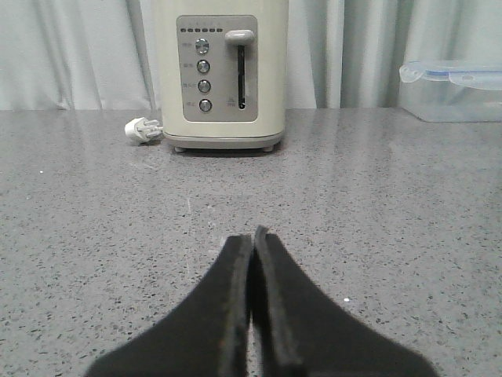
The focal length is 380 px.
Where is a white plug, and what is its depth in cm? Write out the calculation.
Pixel: (142, 129)
Endpoints: (143, 117), (143, 142)
Span in the image = 142 - 117 = 25 px
True span ≈ 3.2 cm
Depth = focal length × true span / span in the image = 380 × 3.2 / 25 = 48.6 cm
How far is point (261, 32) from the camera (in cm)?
39.6
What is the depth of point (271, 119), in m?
0.438
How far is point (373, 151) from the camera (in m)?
0.468
